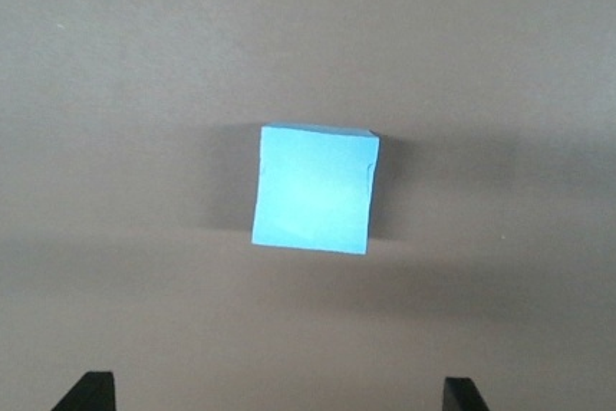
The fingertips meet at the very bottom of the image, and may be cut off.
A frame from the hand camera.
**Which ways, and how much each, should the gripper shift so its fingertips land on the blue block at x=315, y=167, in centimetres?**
right: 1.0 centimetres, up: 6.7 centimetres, forward: 12.5 centimetres

